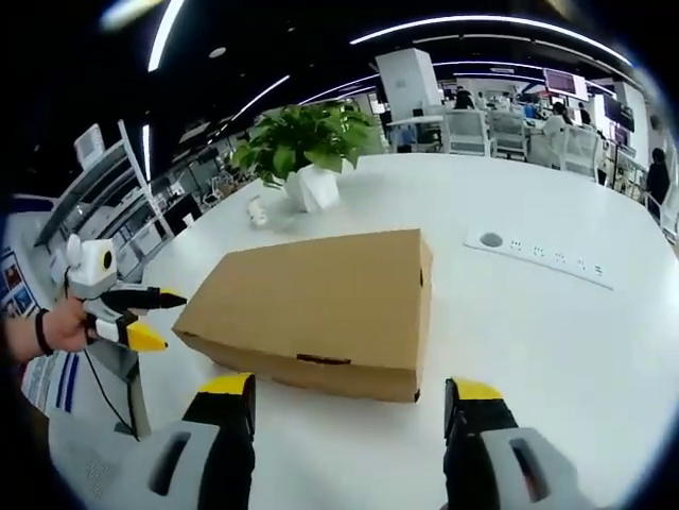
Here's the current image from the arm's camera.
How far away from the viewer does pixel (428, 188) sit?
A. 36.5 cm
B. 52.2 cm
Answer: B. 52.2 cm
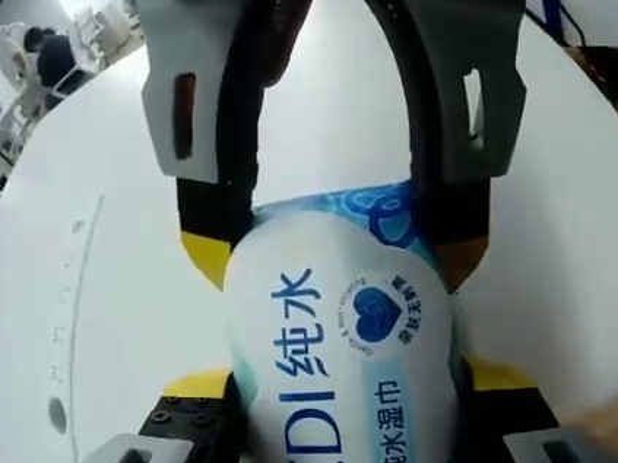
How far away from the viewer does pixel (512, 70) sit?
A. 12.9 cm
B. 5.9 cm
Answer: B. 5.9 cm
